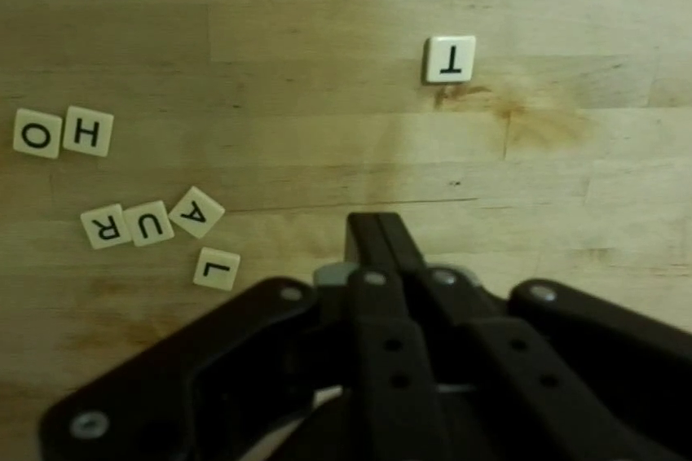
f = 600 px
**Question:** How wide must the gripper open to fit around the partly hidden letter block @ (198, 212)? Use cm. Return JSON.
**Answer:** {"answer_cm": 2}

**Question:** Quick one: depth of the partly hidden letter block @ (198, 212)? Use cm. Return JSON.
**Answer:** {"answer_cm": 27}

